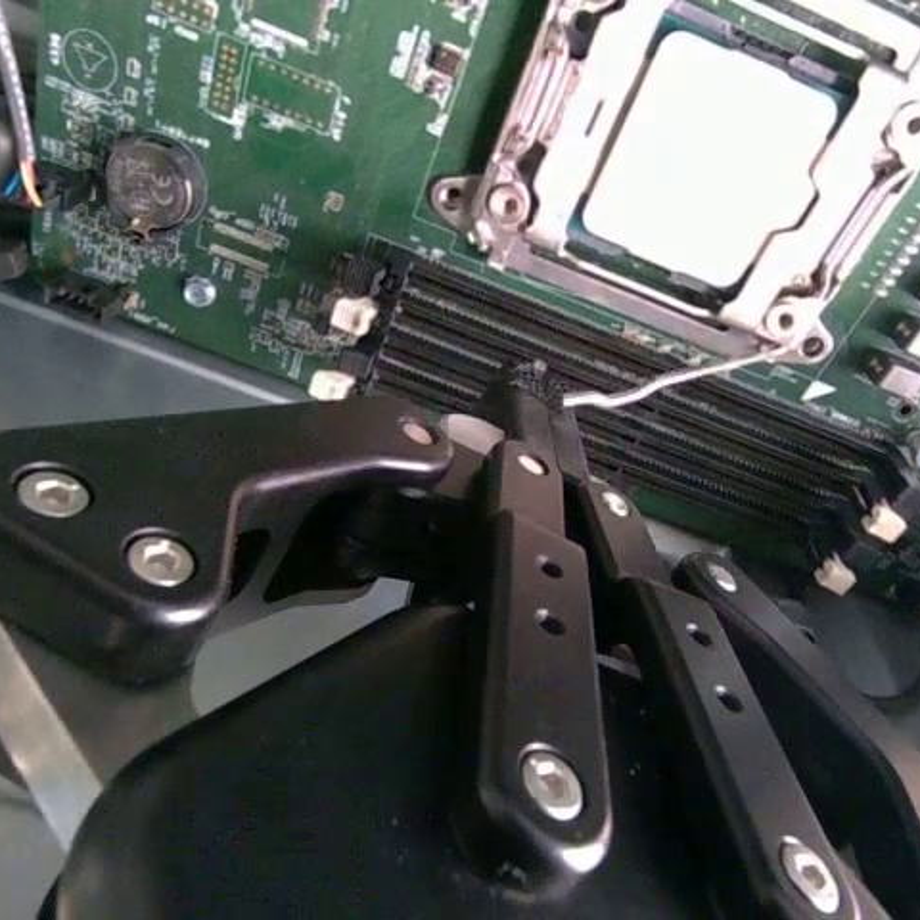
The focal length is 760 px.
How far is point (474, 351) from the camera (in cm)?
19.3
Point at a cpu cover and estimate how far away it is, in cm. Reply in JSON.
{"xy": [520, 142], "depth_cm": 16.1}
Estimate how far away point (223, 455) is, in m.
0.088
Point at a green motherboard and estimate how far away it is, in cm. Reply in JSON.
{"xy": [301, 114], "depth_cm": 16.8}
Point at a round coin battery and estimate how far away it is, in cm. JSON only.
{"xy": [152, 183], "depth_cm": 17.4}
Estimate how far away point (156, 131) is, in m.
0.173
